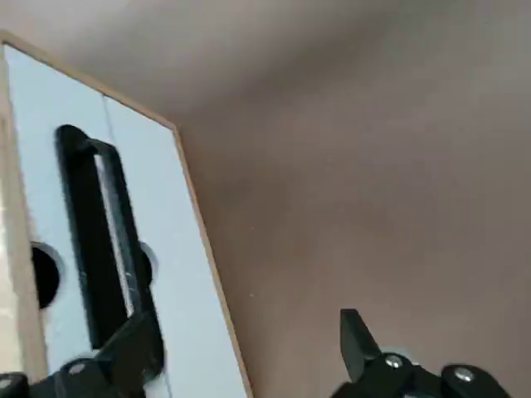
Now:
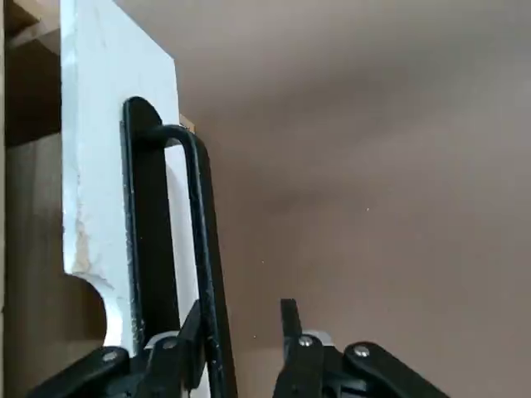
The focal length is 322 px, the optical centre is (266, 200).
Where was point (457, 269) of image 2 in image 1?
[413, 203]
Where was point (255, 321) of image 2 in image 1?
[251, 282]
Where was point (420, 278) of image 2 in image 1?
[383, 217]
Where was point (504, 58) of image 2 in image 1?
[425, 16]
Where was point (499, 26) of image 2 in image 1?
out of view
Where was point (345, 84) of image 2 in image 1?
[296, 65]
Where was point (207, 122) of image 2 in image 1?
[186, 121]
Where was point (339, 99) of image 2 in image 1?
[293, 79]
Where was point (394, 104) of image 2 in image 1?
[340, 73]
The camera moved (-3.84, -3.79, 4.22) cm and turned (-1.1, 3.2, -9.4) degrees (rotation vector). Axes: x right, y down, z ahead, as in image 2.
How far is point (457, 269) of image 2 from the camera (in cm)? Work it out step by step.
In image 1: (413, 203)
Lens distortion: small
Corrected for the turn = (413, 203) rotated by (1.1, -3.2, 9.4) degrees = (390, 219)
Parallax in x = 390 - 457 = -67 px
Pixels from centre = 390 - 266 = 124 px
Depth = (focal length * move right - pixels from centre * move ahead) / parallax = (322 * (-3.84) - 124 * 4.22) / (-67) = (-1236.48 - 523.28) / (-67) = -1759.76 / (-67) = 26.3 cm
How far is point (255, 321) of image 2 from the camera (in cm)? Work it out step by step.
In image 1: (251, 282)
Lens distortion: small
Corrected for the turn = (251, 282) rotated by (1.1, -3.2, 9.4) degrees = (220, 271)
Parallax in y = 271 - 321 = -50 px
Pixels from centre = 271 - 200 = 71 px
Depth = (focal length * move down - pixels from centre * move ahead) / parallax = (322 * (-3.79) - 71 * 4.22) / (-50) = (-1220.38 - 299.62) / (-50) = -1520 / (-50) = 30.4 cm
